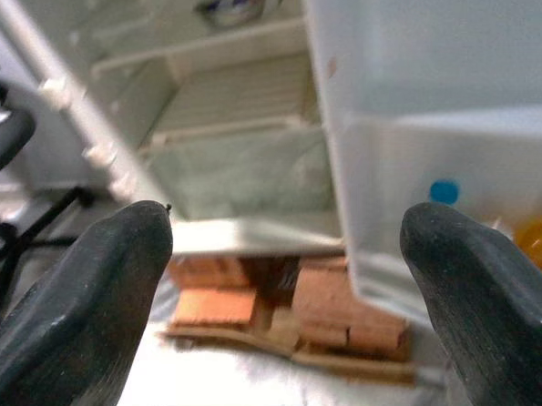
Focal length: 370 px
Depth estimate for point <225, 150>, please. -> 710 millimeters, roughly.
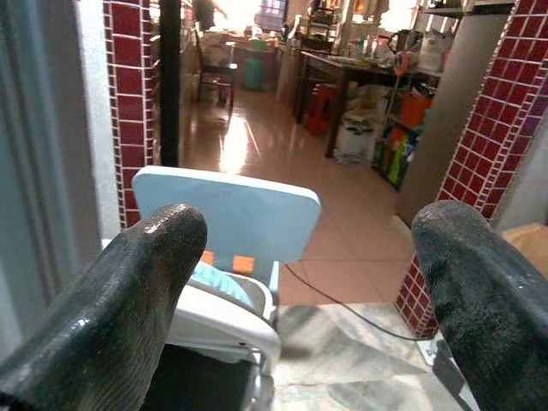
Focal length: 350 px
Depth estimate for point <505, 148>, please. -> 907 millimeters, roughly.
